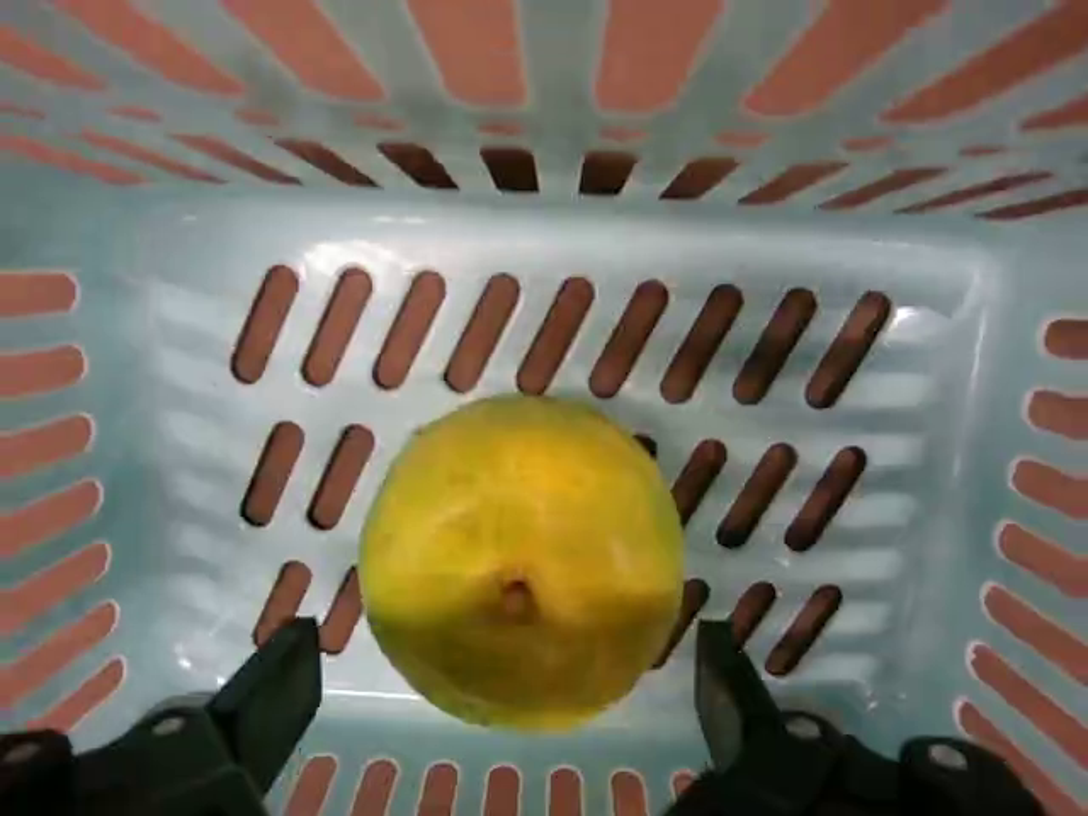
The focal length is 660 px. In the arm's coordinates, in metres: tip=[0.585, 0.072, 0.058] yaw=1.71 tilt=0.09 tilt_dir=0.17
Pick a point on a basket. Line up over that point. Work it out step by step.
Basket: at (772, 230)
Where the gripper would land: (512, 631)
Error right in the image ≈ 0.073 m
Error up in the image ≈ 0.094 m
Image right, in the arm's axes = (cos(yaw), sin(yaw)) = (cos(1.71), sin(1.71)) = (-0.139, 0.990)
Image up, in the arm's axes = (-sin(yaw), cos(yaw)) = (-0.990, -0.139)
Move = error right · image right + error up · image up = 0.073 · (-0.139, 0.990) + 0.094 · (-0.990, -0.139) = (-0.103, 0.059) m
Goal = tip + move = (0.585, 0.072) + (-0.103, 0.059) = (0.482, 0.131) m
Length of the move = √((-0.103)² + 0.059²) = 0.119 m
Lined up to begin with (within 0.02 m)? 0.119 ≥ 0.02, so no
